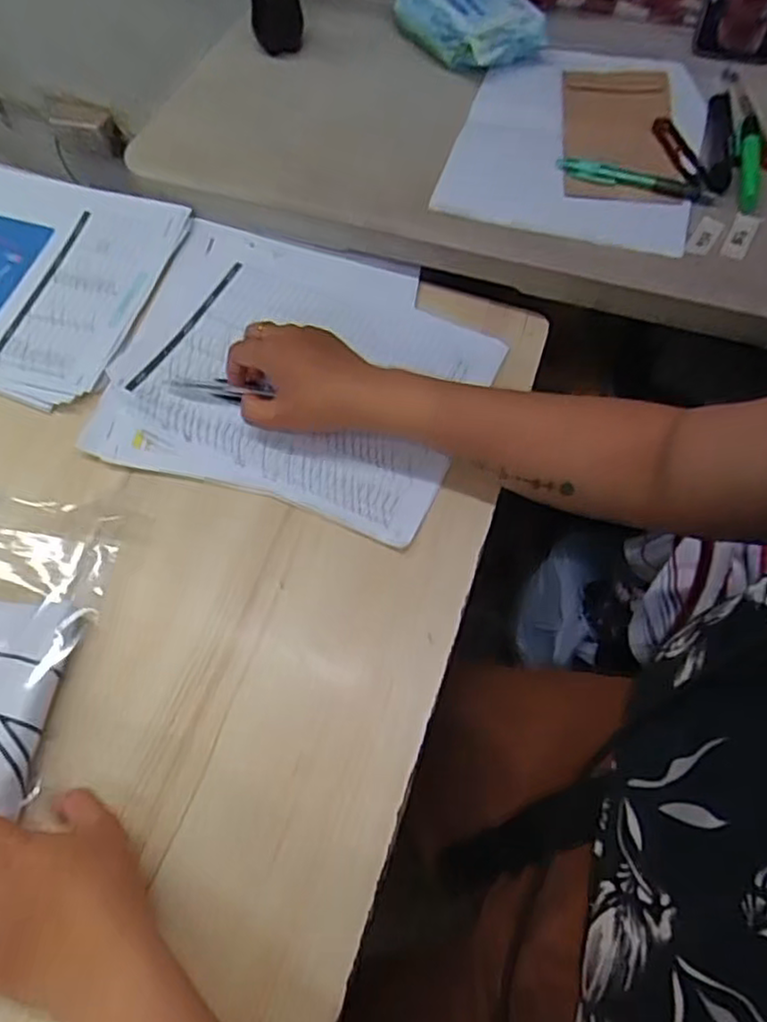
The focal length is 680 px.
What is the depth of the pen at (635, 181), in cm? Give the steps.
Edge pixels: (557, 165), (712, 196)
True size across the view ≈ 13.9 cm
Size in the image = √((712 − 557)² + (196 − 165)²) = 158 px
Distance = focal length × true size ÷ size in the image = 680 × 13.9 ÷ 158 = 59.8 cm
